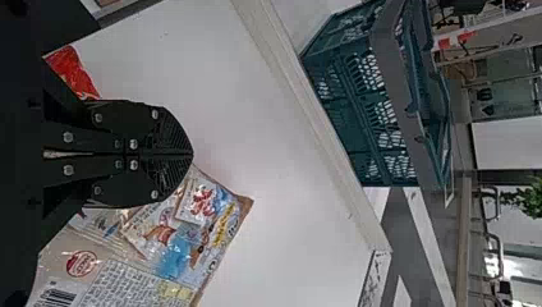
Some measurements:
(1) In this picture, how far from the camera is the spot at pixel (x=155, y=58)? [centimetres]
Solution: 26.3
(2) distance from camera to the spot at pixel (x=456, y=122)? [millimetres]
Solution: 7097
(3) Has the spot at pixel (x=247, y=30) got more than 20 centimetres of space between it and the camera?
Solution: Yes
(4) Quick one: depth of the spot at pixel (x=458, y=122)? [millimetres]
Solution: 7234
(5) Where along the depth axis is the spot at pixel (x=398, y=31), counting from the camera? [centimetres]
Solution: 34.8
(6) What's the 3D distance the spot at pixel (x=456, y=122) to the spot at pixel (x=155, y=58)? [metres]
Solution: 8.374
